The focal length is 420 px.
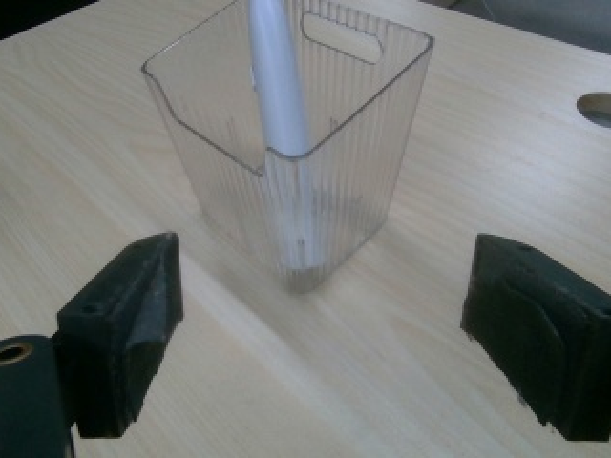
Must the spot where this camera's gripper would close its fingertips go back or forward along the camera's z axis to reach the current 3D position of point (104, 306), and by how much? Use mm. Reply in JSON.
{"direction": "back", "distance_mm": 47}

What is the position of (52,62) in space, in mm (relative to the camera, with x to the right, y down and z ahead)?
(-259, -171, 410)

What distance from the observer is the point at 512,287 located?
0.084 meters

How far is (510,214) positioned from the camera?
270mm

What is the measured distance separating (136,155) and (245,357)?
0.619 ft

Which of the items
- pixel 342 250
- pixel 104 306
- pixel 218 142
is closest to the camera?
pixel 104 306

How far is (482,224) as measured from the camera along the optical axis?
266 mm

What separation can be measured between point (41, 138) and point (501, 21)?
5.582 ft

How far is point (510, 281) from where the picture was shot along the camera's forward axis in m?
0.084

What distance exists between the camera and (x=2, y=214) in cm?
28.1

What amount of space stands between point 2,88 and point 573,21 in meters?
1.830

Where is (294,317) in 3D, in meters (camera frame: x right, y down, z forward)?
(-0.006, 0.049, 0.228)

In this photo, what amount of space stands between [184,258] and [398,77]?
16.3cm

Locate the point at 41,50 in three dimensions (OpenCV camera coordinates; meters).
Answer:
(-0.282, -0.191, 0.426)

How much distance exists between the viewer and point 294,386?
0.674 ft

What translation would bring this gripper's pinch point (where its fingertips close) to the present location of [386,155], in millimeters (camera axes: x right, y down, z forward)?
(36, -42, 91)

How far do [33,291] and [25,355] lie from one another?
22.1 cm

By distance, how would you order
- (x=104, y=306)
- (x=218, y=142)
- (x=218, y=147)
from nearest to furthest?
(x=104, y=306), (x=218, y=147), (x=218, y=142)

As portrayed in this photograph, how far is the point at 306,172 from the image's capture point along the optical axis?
0.155m

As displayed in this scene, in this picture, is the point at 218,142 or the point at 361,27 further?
the point at 218,142

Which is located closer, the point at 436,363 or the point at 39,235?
the point at 436,363

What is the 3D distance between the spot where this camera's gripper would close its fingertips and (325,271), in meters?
0.121

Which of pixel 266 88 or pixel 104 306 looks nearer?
pixel 104 306

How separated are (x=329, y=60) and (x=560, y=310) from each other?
189mm

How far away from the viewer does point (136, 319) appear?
72mm

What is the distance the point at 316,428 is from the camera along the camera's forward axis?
0.193 metres

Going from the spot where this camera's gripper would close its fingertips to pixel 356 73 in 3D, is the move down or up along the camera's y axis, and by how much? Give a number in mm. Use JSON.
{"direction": "up", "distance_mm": 88}
